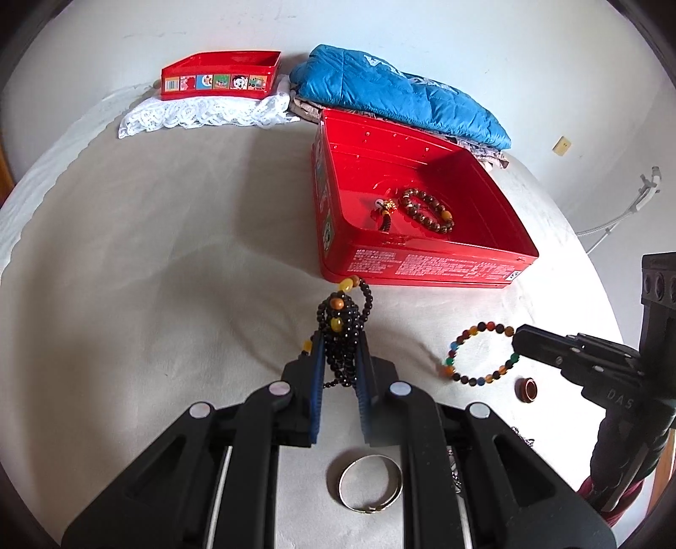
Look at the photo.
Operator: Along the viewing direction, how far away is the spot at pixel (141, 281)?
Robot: 17.5 centimetres
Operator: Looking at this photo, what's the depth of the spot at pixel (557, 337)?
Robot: 12.9 centimetres
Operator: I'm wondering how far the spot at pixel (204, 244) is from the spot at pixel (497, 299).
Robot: 32.7 centimetres
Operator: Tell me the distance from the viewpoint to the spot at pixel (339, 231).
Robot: 18.5 centimetres
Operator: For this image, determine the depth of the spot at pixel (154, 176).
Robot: 24.3 centimetres
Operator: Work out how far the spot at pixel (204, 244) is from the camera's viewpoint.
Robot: 21.3 centimetres
